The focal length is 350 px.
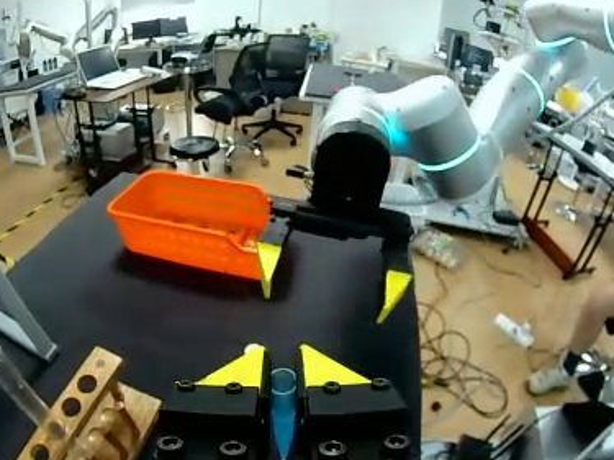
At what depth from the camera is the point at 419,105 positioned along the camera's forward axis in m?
0.386

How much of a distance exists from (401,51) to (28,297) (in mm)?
5073

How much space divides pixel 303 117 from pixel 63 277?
3471 millimetres

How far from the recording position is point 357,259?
60.2 cm

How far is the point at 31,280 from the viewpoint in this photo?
1.466 ft

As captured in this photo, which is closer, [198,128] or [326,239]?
[326,239]

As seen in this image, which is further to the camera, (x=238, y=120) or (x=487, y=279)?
(x=238, y=120)

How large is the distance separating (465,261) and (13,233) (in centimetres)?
280.2

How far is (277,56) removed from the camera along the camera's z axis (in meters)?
2.990

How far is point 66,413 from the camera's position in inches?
9.23

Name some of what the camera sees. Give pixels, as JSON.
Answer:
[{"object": "slim blue test tube", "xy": [280, 418]}]

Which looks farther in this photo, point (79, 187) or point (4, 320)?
point (79, 187)

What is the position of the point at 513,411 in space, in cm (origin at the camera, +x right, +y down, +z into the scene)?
(85.3, 74.0, 109.6)

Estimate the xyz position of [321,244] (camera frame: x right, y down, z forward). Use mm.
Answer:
(27, 27, 628)

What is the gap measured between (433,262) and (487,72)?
3.843 meters

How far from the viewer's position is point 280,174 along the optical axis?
252.1cm

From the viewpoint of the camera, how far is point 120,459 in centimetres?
25.5

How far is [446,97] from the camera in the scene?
14.74 inches
